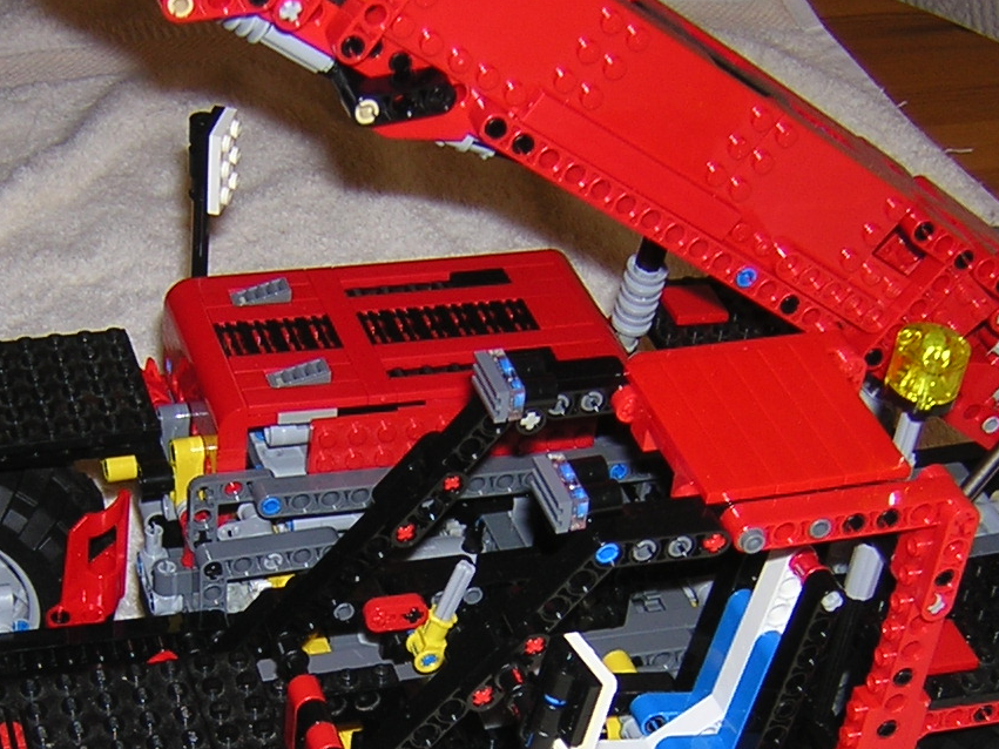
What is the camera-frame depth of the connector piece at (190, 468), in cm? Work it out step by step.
Opposite edges: (178, 437), (179, 509)
True span parallel to the image plane ~ 1.9 cm
Span in pixels = sqrt((179 - 178)**2 + (509 - 437)**2) = 72 px
Focal length ~ 2170 px
Distance = focal length * true span / span in pixels = 2170 * 1.9 / 72 = 57.3 cm
